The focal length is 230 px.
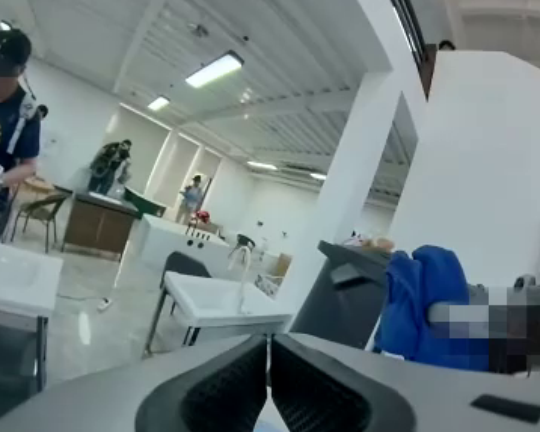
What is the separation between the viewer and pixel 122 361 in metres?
1.227

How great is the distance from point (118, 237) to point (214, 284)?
1878 mm

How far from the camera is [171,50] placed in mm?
2532

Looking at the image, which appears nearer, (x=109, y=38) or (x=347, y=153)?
(x=347, y=153)

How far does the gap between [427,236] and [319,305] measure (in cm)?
158.7

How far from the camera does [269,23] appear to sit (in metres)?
1.683

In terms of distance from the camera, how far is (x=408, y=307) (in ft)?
0.624

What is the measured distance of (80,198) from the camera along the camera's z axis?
6.904 ft

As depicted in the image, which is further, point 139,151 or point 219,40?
point 139,151

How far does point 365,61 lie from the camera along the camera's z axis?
144.0 cm

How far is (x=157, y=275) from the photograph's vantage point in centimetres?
274.3

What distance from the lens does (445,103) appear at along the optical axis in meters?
1.958

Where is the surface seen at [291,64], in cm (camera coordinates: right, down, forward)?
(23.4, -159.7, 215.2)

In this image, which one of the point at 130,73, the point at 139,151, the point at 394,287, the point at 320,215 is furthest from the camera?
the point at 139,151

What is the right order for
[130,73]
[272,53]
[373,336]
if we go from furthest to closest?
[130,73] > [272,53] > [373,336]

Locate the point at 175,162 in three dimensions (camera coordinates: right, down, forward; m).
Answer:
(-1.953, -1.123, 4.476)

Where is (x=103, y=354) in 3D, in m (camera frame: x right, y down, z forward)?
(-1.131, 0.936, 1.190)

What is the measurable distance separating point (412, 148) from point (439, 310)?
8.808 feet

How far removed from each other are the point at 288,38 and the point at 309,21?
31.4 cm

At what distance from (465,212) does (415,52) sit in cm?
186.8

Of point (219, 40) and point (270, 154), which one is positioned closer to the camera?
point (219, 40)

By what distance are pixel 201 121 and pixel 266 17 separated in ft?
10.156

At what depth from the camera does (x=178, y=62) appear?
280.2 centimetres
